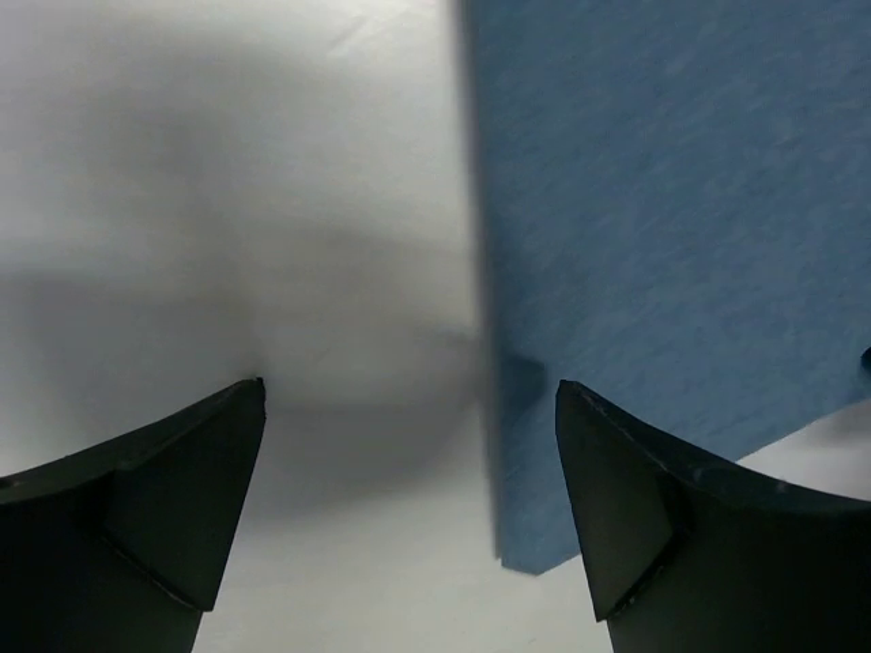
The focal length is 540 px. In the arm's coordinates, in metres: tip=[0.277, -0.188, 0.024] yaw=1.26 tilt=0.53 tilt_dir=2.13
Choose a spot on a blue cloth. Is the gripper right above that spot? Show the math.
Blue cloth: at (675, 163)
Going straight down, the gripper lands at: (392, 369)
Gap right in the picture: about 0.084 m
Gap up in the picture: about 0.056 m
Picture right, in the arm's axes = (cos(yaw), sin(yaw)) = (cos(1.26), sin(1.26)) = (0.306, 0.952)
Picture up, in the arm's axes = (-sin(yaw), cos(yaw)) = (-0.952, 0.306)
Move = gap right * picture right + gap up * picture up = 0.084 * (0.306, 0.952) + 0.056 * (-0.952, 0.306) = (-0.028, 0.097) m
Target = tip + move = (0.277, -0.188) + (-0.028, 0.097) = (0.249, -0.091) m
Distance to move = sqrt((-0.028)^2 + 0.097^2) = 0.101 m
Lined up (within 0.02 m)? 0.101 >= 0.02, so no
